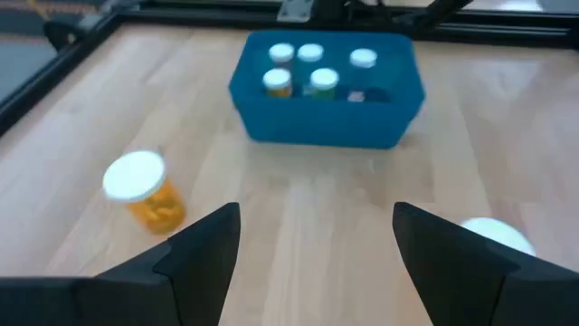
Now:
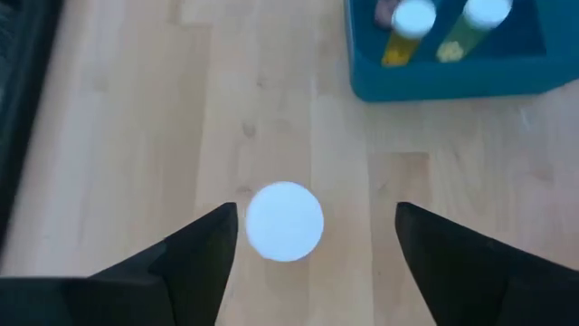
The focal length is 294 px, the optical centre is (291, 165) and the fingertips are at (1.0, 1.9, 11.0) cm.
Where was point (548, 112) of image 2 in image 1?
[391, 164]
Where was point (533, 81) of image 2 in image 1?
[380, 128]
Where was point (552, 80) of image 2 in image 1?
[394, 127]
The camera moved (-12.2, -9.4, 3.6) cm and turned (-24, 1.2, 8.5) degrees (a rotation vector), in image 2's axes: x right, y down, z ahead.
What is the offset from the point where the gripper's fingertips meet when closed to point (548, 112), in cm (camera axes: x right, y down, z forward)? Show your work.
Match in image 1: (391, 164)
Lens distortion: small
Without the rotation = (391, 164) rotated by (24, -1.2, -8.5) degrees = (383, 17)
Shift in x = 383 - 548 = -165 px
Pixels from centre = 383 - 291 = 92 px
Depth = (focal length * move right - pixels from centre * move ahead) / shift = (294 * (-12.2) - 92 * 3.6) / (-165) = (-3586.8 - 331.2) / (-165) = -3918 / (-165) = 23.7 cm
Right of the camera ~ 21.0 cm
Down from the camera ~ -4.4 cm
From the fingertips = (right, down, depth) - fingertips = (21.0, -4.4, 23.7) - (1.0, 1.9, 11.0) = (20.0, -6.3, 12.7) cm
Between the fingers? no
